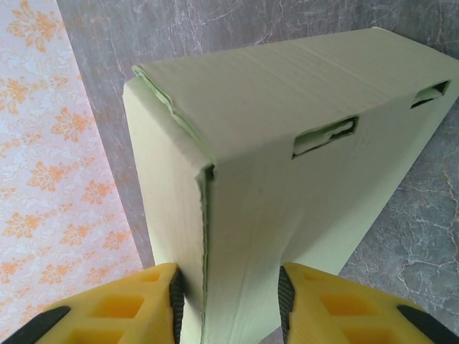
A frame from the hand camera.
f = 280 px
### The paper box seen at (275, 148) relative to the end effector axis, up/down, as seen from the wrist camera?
up by 5.2 centimeters

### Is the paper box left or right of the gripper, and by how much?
right by 0.8 centimeters

